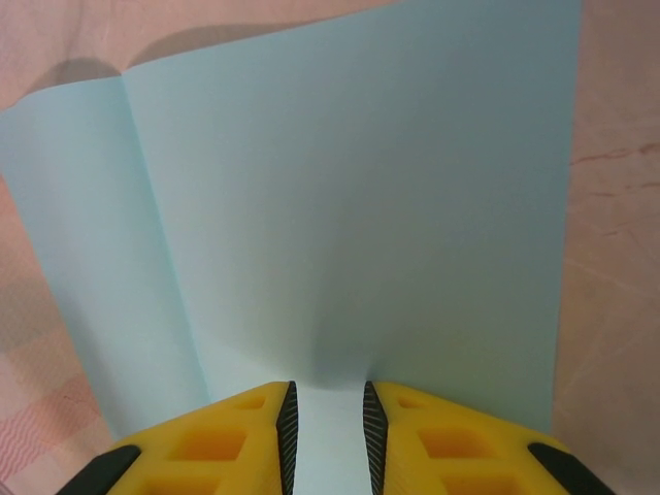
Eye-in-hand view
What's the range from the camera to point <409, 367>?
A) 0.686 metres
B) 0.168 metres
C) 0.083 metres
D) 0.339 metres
C)
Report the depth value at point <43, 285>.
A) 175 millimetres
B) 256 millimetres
A)
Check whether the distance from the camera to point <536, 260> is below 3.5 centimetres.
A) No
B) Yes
A)
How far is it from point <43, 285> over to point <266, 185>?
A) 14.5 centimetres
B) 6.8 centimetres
A)
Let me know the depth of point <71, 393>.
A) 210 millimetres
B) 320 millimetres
A)
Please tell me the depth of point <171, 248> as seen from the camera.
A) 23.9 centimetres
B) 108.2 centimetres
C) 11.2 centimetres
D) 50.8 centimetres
C)
